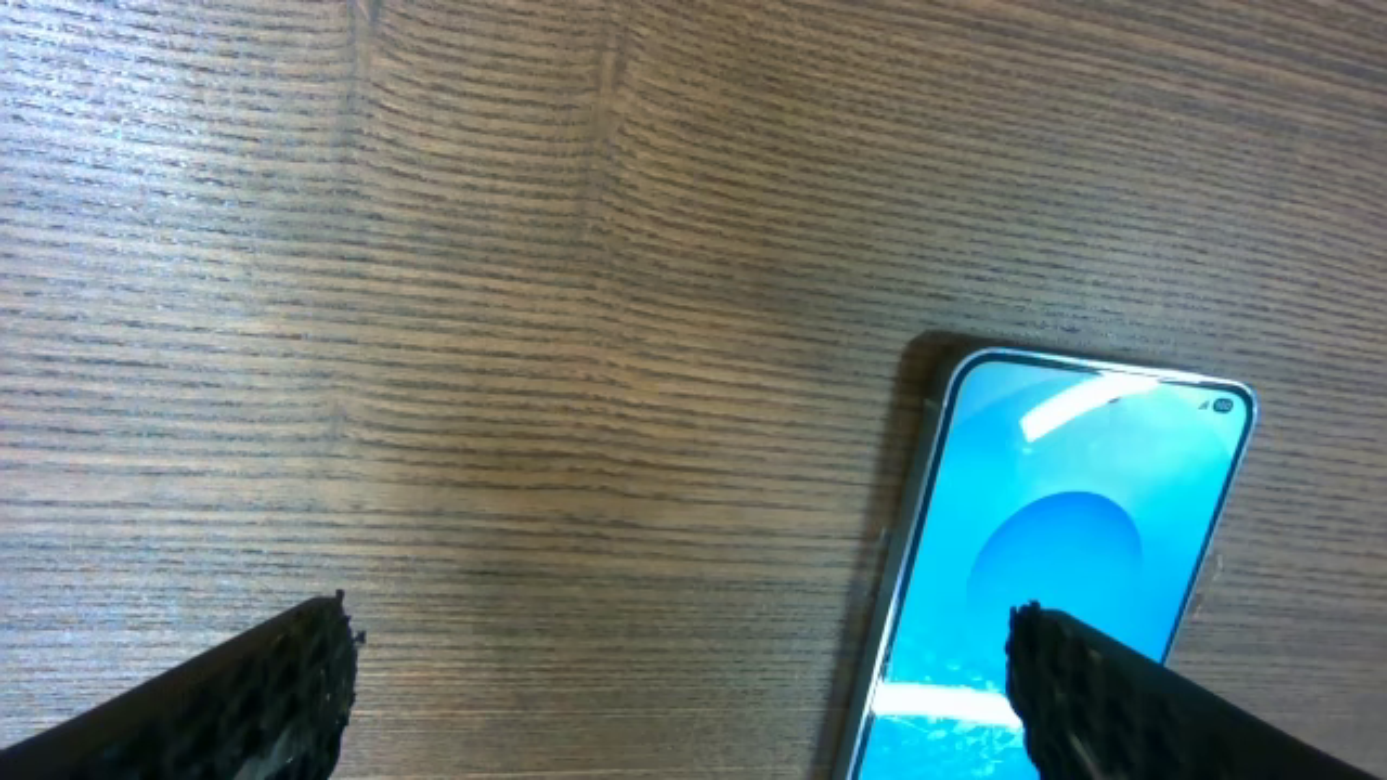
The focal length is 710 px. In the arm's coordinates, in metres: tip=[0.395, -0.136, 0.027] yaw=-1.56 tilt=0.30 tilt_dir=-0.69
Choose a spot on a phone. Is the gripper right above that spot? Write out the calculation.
Phone: pixel (1080, 451)
Where the gripper would land: (651, 525)
Offset right in the image ~ 0.084 m
Offset up in the image ~ 0.013 m
Image right, in the arm's axes = (cos(yaw), sin(yaw)) = (cos(-1.56), sin(-1.56)) = (0.011, -1.000)
Image up, in the arm's axes = (-sin(yaw), cos(yaw)) = (1.000, 0.011)
Move = offset right * image right + offset up * image up = 0.084 * (0.011, -1.000) + 0.013 * (1.000, 0.011) = (0.014, -0.084) m
Goal = tip + move = (0.395, -0.136) + (0.014, -0.084) = (0.409, -0.220) m
Length of the move = sqrt(0.014**2 + (-0.084)**2) = 0.085 m
Lined up (within 0.02 m)? 0.085 >= 0.02, so no
